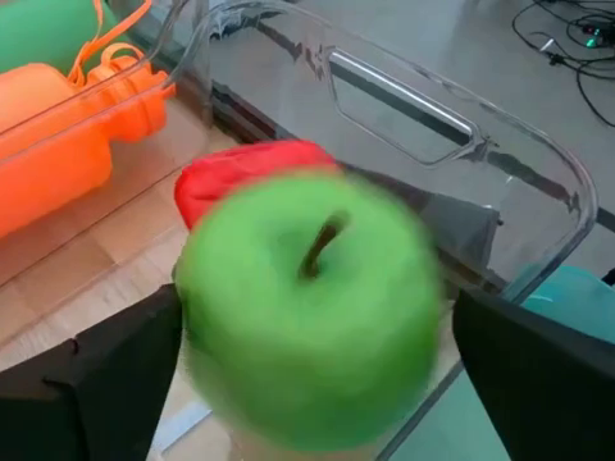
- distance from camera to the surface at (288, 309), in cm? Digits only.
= 9.4
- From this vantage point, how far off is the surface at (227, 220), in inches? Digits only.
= 4.3
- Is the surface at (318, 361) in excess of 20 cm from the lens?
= no
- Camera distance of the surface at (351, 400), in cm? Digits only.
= 9.3
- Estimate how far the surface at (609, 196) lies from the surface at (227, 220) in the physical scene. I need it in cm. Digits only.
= 161.2
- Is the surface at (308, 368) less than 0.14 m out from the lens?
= yes
